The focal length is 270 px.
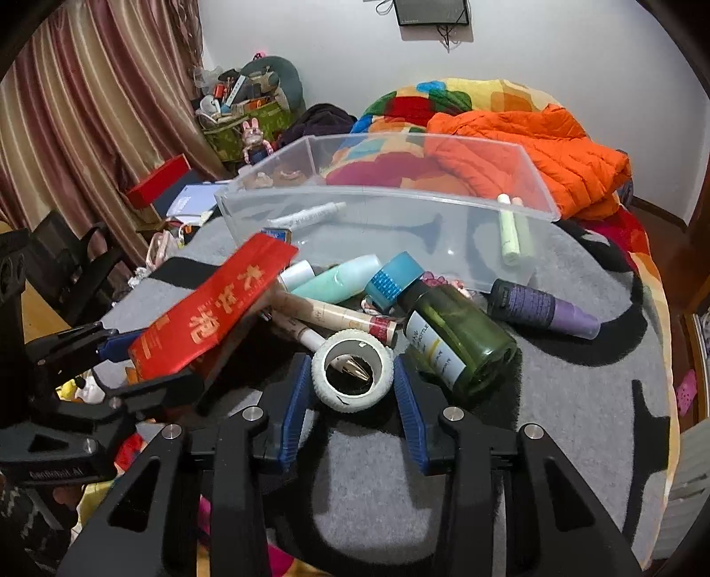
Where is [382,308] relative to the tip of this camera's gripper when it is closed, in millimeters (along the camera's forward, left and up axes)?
(44, -20, 28)

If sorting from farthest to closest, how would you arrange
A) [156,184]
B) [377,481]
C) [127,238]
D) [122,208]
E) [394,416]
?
1. [127,238]
2. [122,208]
3. [156,184]
4. [394,416]
5. [377,481]

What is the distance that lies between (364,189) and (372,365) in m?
0.104

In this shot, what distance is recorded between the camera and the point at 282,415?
0.078 m

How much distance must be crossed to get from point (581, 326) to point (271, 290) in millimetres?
216

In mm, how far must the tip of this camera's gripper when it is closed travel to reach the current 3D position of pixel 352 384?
21

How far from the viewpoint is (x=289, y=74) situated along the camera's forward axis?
4.461ft

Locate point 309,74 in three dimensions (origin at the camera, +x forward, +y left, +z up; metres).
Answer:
(1.392, 0.267, 1.481)

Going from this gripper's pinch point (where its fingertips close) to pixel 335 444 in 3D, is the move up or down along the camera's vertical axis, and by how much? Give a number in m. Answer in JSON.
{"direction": "down", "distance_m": 0.042}

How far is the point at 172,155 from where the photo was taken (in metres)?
1.405

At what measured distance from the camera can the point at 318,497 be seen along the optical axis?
0.108m

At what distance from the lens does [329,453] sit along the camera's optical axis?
0.125m

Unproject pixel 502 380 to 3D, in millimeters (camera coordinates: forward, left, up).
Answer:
(137, -90, -50)

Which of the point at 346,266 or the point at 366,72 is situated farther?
the point at 366,72

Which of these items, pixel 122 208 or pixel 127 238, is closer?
pixel 122 208

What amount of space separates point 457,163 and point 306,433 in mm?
288

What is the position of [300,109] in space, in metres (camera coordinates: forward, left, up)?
(1.571, 0.337, 1.282)

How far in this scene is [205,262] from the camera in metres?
0.268

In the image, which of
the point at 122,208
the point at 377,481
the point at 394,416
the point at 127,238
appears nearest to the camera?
the point at 377,481

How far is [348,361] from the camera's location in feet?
0.472

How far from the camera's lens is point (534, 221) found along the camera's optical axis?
0.423 feet

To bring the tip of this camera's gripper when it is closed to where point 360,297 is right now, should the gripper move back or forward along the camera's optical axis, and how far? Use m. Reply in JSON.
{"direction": "forward", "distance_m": 0.067}

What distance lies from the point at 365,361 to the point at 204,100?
223.3 centimetres

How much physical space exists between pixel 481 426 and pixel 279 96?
198.9 centimetres

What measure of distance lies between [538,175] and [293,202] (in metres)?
0.188

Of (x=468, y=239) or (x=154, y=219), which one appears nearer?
(x=468, y=239)

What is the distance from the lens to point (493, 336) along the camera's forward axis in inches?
4.45
